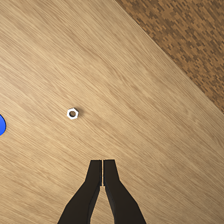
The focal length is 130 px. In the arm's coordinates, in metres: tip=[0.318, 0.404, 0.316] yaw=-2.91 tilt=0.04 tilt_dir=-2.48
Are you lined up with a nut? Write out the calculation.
Nut: at (71, 116)
Where the gripper would land: (100, 102)
Gap right in the image ≈ -0.092 m
Gap up in the image ≈ -0.040 m
Image right, in the arm's axes = (cos(yaw), sin(yaw)) = (cos(-2.91), sin(-2.91)) = (-0.973, -0.230)
Image up, in the arm's axes = (-sin(yaw), cos(yaw)) = (0.230, -0.973)
Move = gap right × image right + gap up × image up = -0.092 × (-0.973, -0.230) + (-0.040) × (0.230, -0.973) = (0.080, 0.060) m
New position = tip + move = (0.318, 0.404) + (0.080, 0.060) = (0.398, 0.464) m
Length of the move = √(0.080² + 0.060²) = 0.100 m
Lined up (within 0.02 m)? 0.100 ≥ 0.02, so no
